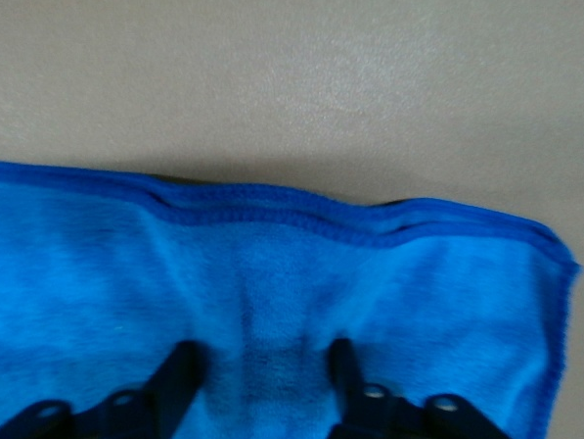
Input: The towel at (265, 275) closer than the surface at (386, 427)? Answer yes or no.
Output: No.
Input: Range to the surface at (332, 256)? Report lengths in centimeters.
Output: Approximately 13.3 cm.
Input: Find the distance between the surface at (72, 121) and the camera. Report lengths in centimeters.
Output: Approximately 13.7 cm.
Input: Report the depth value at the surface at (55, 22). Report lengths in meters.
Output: Approximately 0.130 m.
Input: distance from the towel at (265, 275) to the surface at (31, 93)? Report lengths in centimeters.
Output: Approximately 10.7 cm.
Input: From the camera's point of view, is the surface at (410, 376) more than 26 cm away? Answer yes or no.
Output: No.
